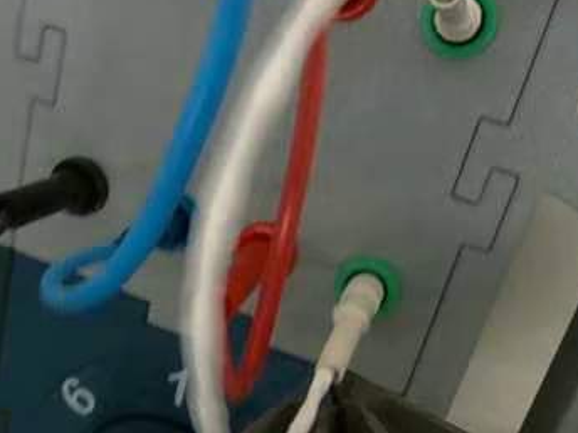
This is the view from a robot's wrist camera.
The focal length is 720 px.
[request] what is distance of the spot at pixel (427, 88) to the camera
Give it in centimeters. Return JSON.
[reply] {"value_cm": 14.1}
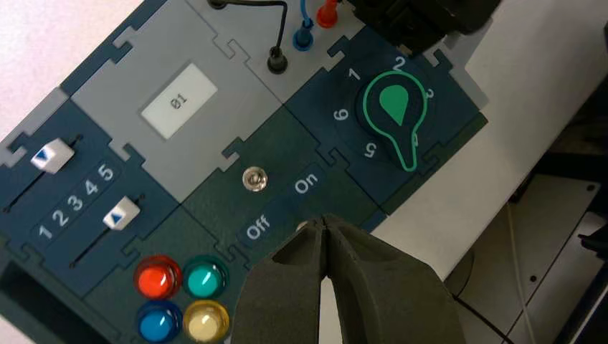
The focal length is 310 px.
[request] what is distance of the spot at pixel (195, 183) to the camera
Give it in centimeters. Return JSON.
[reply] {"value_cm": 21.6}
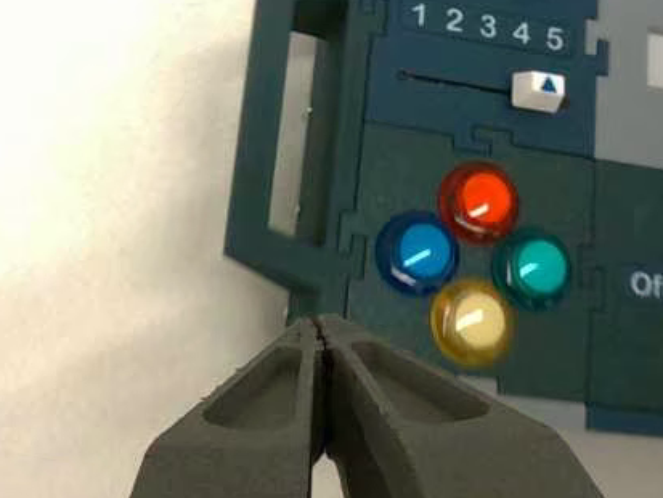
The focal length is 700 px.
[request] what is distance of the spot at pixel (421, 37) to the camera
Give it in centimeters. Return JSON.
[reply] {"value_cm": 28.5}
